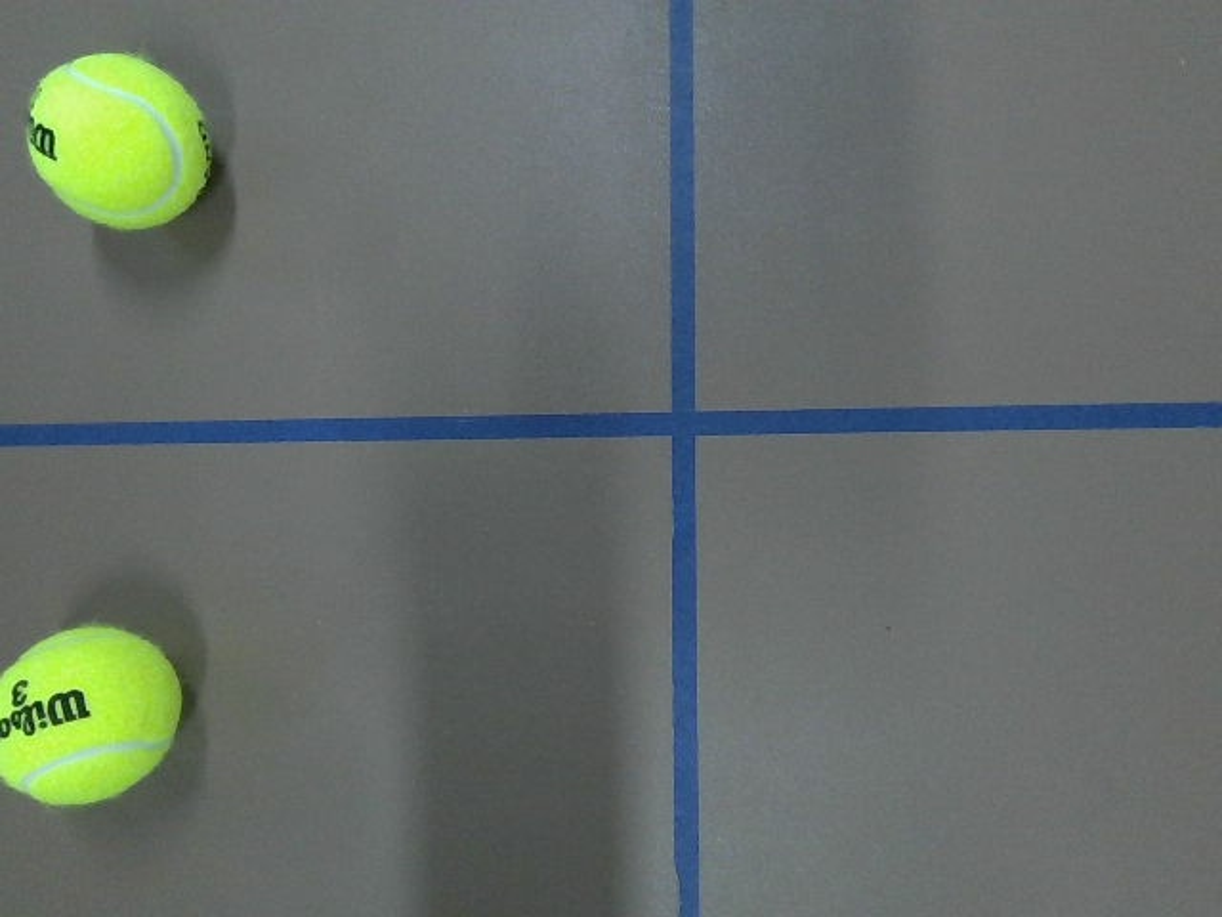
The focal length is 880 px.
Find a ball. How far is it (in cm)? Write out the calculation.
Pixel: (90, 698)
Opposite edges: (90, 627), (90, 803)
Size in the image = 803 - 627 = 176 px
Physical size ~ 6.7 cm
Depth = focal length * physical size / size in the image = 880 * 6.7 / 176 = 33.5 cm
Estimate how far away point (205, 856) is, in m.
0.381
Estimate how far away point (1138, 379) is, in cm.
35.4
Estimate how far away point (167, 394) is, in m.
0.395
